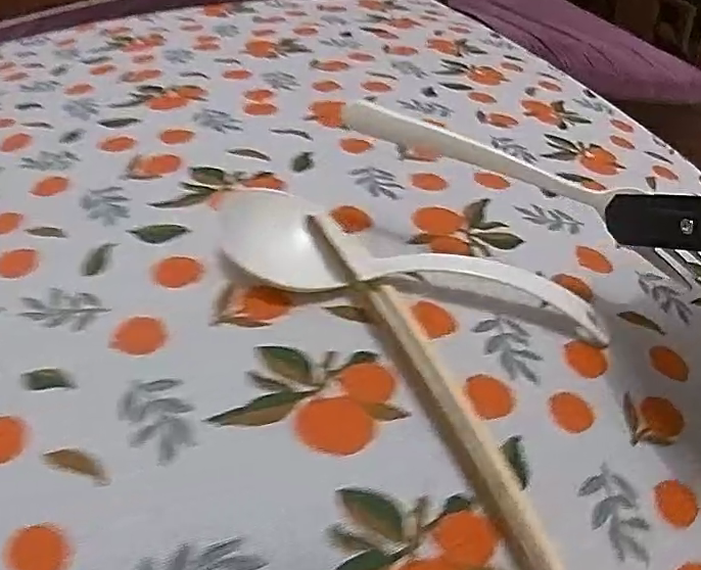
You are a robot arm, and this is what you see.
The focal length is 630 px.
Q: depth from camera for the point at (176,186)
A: 0.316 metres.
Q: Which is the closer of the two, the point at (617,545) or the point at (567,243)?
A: The point at (617,545).
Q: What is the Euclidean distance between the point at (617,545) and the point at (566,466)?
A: 0.034 metres.
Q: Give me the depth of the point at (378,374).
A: 0.228 metres.
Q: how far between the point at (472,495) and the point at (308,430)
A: 0.059 metres.
